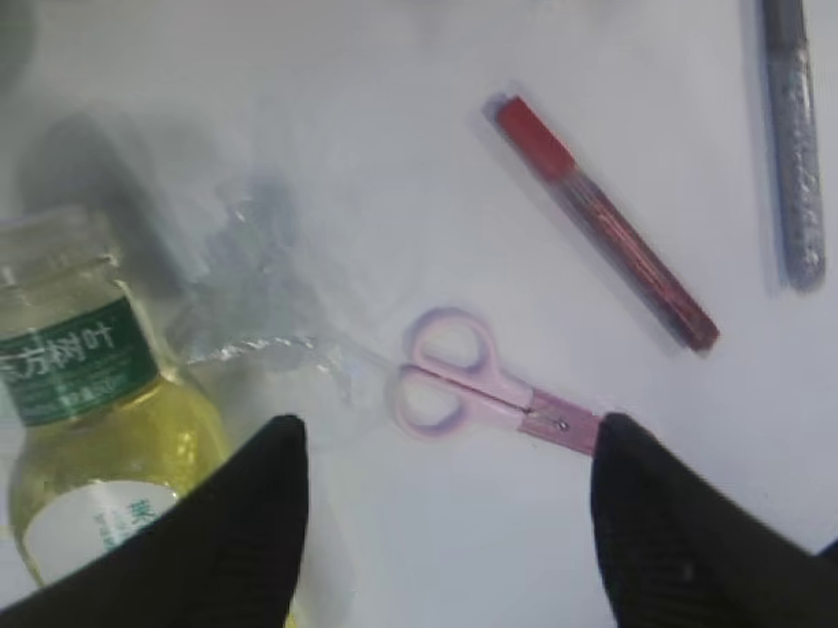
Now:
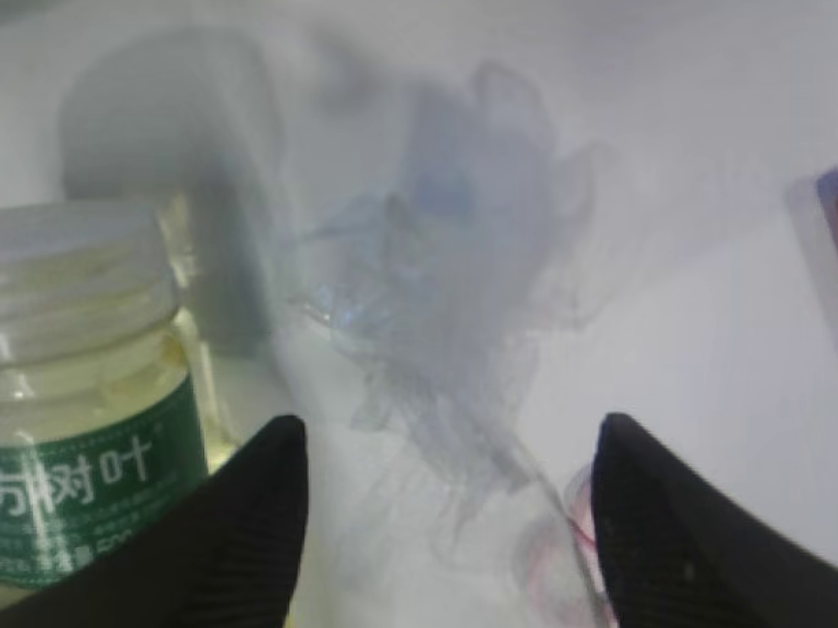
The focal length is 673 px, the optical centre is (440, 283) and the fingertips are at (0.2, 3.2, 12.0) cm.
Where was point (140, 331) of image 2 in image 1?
[89, 263]
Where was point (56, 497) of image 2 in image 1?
[63, 358]
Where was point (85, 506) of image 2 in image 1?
[81, 362]
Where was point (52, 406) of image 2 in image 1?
[45, 307]
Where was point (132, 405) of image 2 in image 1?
[94, 305]
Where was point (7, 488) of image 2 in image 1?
[34, 358]
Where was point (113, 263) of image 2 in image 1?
[65, 225]
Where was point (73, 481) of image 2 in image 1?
[70, 348]
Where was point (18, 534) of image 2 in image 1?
[45, 386]
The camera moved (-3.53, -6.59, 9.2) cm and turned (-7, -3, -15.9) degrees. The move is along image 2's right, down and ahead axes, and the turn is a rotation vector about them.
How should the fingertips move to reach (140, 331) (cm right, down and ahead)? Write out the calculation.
In image 1: (89, 263)
Lens distortion: small
Corrected for the turn = (89, 263) rotated by (7, 3, 15.9) degrees = (156, 92)
Disparity in y = 92 - 331 = -239 px
Pixels from centre = 92 - 283 = -191 px
Depth = (focal length * move down - pixels from centre * move ahead) / disparity = (673 * (-6.59) - (-191) * 9.2) / (-239) = (-4435.07 - (-1757.2)) / (-239) = -2677.87 / (-239) = 11.2 cm
Right of the camera = (x - centre x) * depth / focal length = (140 - 440) * 11.2 / 673 = -5.0 cm
Down from the camera = (y - centre y) * depth / focal length = (331 - 283) * 11.2 / 673 = 0.8 cm
Offset = (right, down, depth) - fingertips = (-5.0, 0.8, 11.2) - (0.2, 3.2, 12.0) = (-5.2, -2.4, -0.8) cm
Between the fingers? no
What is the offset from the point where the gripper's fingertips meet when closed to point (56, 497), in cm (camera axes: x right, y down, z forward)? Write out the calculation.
In image 1: (63, 358)
Lens distortion: small
Corrected for the turn = (63, 358) rotated by (7, 3, 15.9) degrees = (112, 177)
Disparity in y = 177 - 497 = -320 px
Pixels from centre = 177 - 283 = -106 px
Depth = (focal length * move down - pixels from centre * move ahead) / disparity = (673 * (-6.59) - (-106) * 9.2) / (-320) = (-4435.07 - (-975.2)) / (-320) = -3459.87 / (-320) = 10.8 cm
Right of the camera = (x - centre x) * depth / focal length = (56 - 440) * 10.8 / 673 = -6.2 cm
Down from the camera = (y - centre y) * depth / focal length = (497 - 283) * 10.8 / 673 = 3.4 cm
Offset = (right, down, depth) - fingertips = (-6.2, 3.4, 10.8) - (0.2, 3.2, 12.0) = (-6.4, 0.2, -1.2) cm
Between the fingers? no
